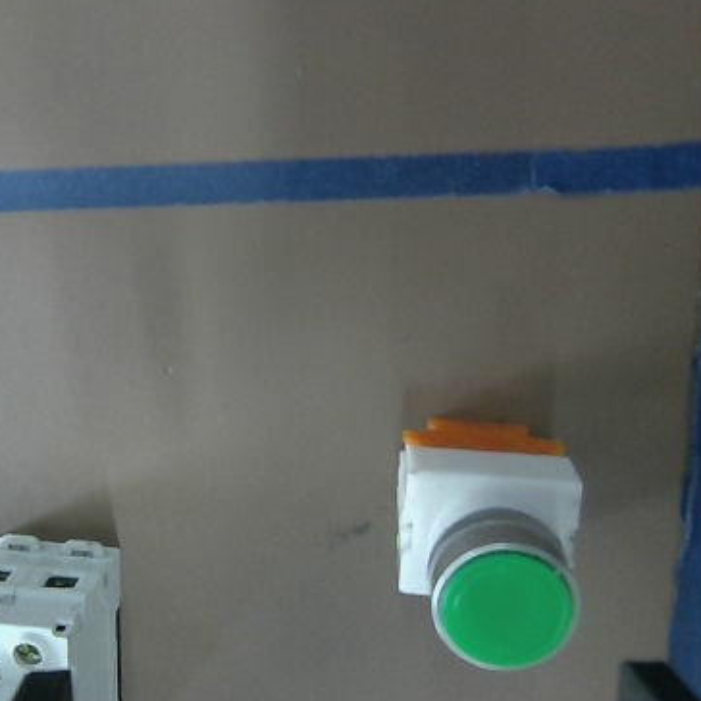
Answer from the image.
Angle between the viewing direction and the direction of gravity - 17°
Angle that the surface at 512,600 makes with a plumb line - 90°
